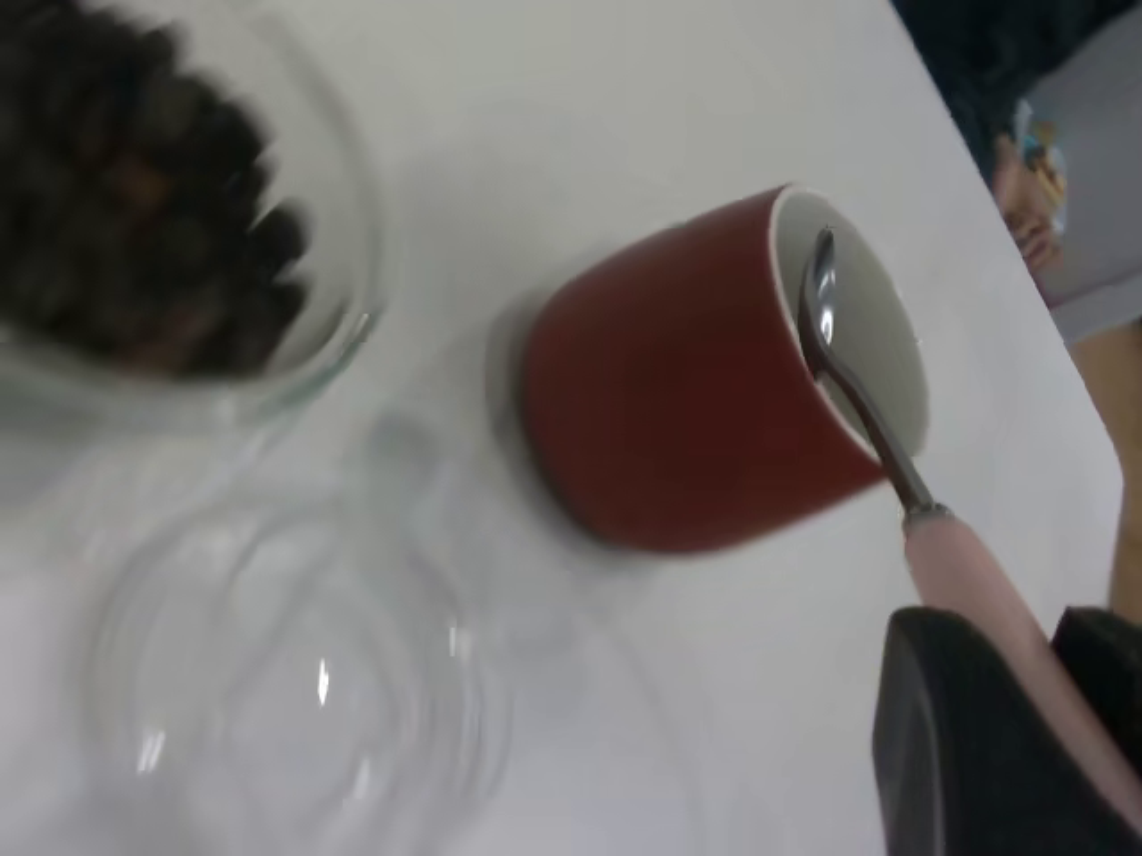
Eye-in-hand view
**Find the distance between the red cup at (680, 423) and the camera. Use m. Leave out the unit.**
0.269

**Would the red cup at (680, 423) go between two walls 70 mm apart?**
no

